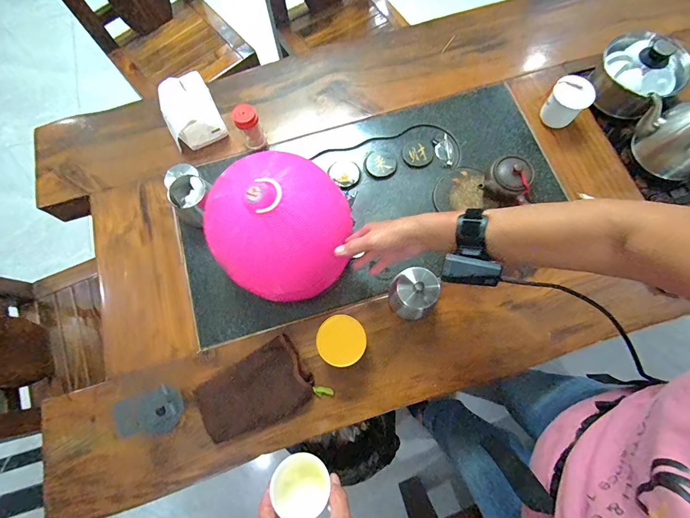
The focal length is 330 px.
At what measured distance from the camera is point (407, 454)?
1165 mm

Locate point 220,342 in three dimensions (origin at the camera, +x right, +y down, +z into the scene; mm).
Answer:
(-235, 158, 634)

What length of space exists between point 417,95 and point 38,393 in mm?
1205

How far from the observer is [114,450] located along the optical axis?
581 millimetres

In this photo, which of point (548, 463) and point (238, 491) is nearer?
point (548, 463)

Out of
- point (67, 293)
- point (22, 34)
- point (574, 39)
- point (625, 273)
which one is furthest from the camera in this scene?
point (22, 34)

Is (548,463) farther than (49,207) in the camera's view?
No

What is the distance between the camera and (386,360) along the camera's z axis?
0.611 m

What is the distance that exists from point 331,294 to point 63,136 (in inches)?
28.18

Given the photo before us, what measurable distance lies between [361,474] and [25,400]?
0.865m

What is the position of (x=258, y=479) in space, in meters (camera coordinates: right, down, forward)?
(-0.316, 0.803, 1.217)

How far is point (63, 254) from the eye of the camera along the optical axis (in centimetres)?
142.8

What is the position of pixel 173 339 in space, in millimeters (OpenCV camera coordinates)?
(-328, 154, 639)

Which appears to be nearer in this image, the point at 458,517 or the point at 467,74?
the point at 467,74

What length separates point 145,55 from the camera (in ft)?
3.882

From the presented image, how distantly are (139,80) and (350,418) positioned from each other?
4.276ft

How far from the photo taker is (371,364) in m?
0.610

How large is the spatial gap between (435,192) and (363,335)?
34.6 cm

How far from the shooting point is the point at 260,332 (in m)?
0.627

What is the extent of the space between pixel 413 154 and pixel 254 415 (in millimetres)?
607

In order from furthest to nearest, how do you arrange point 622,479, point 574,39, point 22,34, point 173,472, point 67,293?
point 22,34
point 67,293
point 574,39
point 173,472
point 622,479

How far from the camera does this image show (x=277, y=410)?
0.580 m

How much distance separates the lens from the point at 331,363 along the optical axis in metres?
0.546
